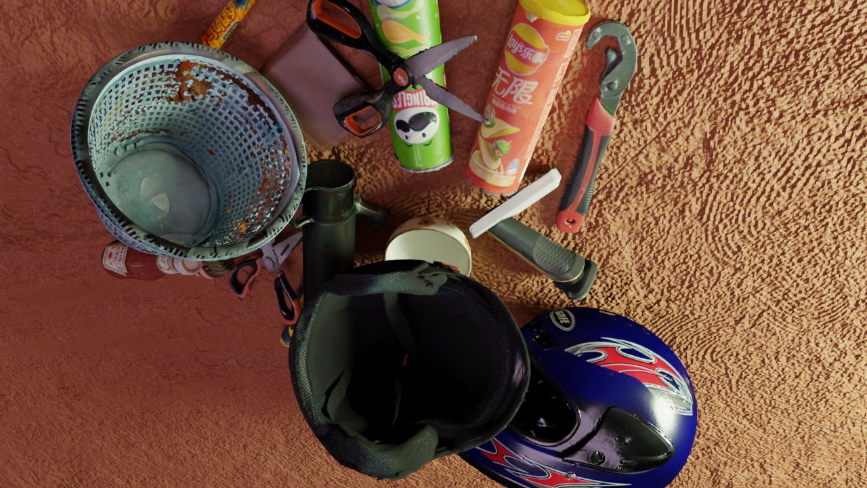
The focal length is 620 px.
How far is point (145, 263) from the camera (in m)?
0.815
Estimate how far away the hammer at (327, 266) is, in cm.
89.6
